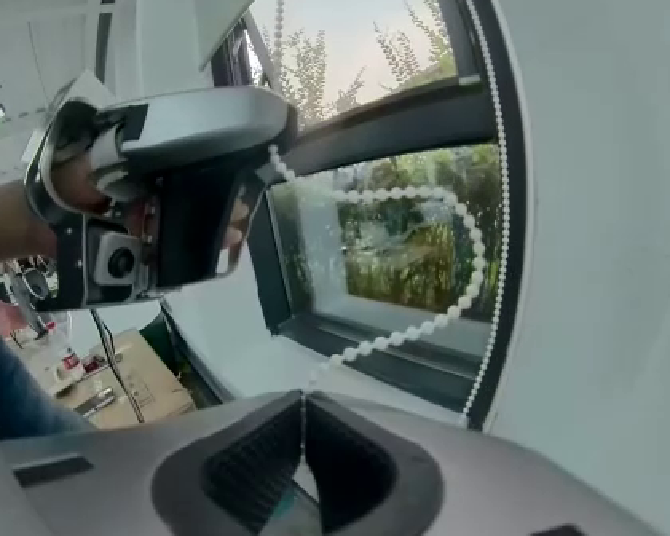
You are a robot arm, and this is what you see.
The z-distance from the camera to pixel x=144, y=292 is 0.132 metres.
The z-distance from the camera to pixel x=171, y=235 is 0.123 metres.
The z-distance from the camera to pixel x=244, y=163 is 0.108 metres.
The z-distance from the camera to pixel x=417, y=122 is 0.379 metres.
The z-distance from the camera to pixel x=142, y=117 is 0.077 metres.
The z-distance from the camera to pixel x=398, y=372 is 0.630 metres.
